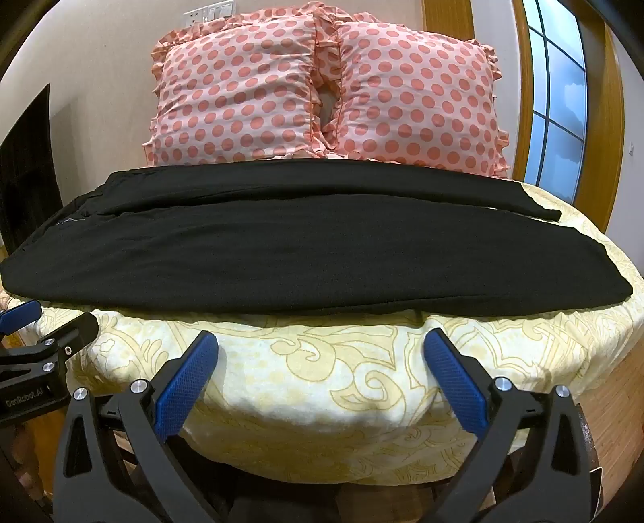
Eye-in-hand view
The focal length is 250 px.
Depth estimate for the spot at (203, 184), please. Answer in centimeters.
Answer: 30.7 cm
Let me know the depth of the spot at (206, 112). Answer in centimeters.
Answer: 43.9 cm
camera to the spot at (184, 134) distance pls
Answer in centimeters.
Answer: 45.1 cm
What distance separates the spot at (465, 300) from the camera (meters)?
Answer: 0.123 m
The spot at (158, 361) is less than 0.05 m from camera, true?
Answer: no
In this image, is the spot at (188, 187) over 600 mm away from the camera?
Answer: no
